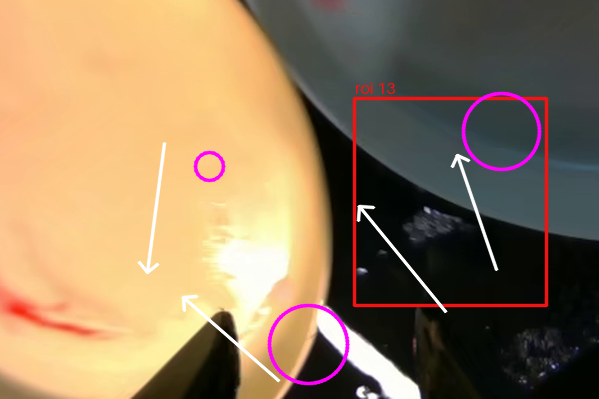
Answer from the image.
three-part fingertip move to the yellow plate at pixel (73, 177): Left 0.080 metres, up 0.007 metres, forward 0.067 metres.
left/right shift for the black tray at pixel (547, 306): Right 0.069 metres.
